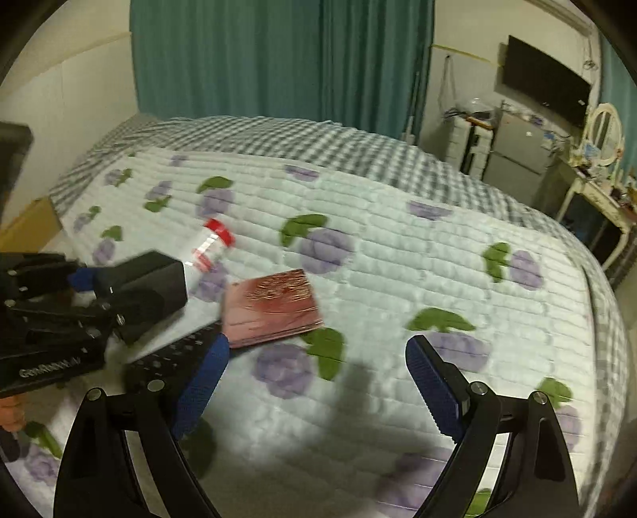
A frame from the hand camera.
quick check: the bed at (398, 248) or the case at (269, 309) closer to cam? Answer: The case.
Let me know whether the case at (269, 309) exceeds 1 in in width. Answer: Yes.
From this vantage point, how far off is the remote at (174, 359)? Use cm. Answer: Around 14.9 cm.
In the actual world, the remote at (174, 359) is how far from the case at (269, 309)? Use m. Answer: Around 0.083 m.
